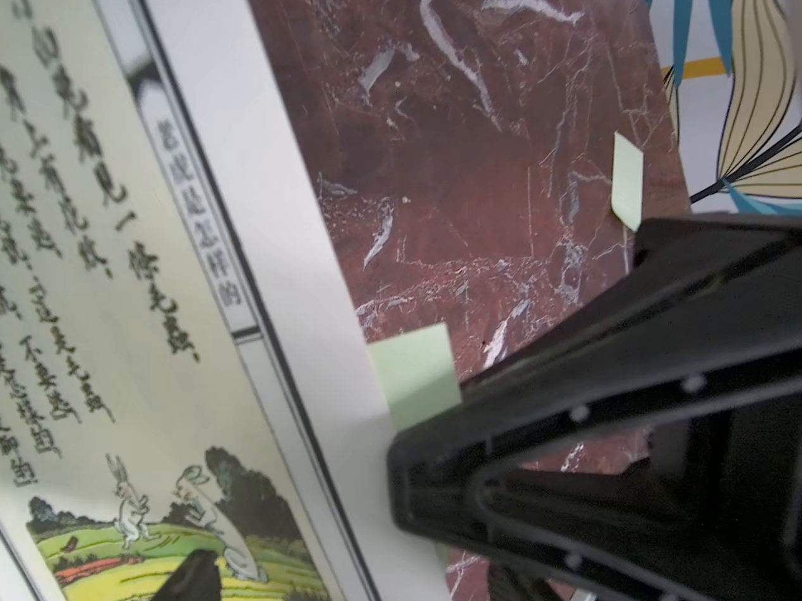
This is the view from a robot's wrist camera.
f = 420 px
Operator: If you widened the canvas to add room next to the book on the side away from the pale green sticky note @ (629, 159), which edge would you extend, left or right?
Robot: left
Operator: Cutting the print down the middle and keeping only the right piece, would you still have most of the pale green sticky note?
Robot: yes
Operator: Seen from the camera, would moving leftward make the gripper's sideways miss of the book worse?
Robot: no
Operator: Of the pale green sticky note and the book, is the book the one that isn't nearer the camera?
Robot: no
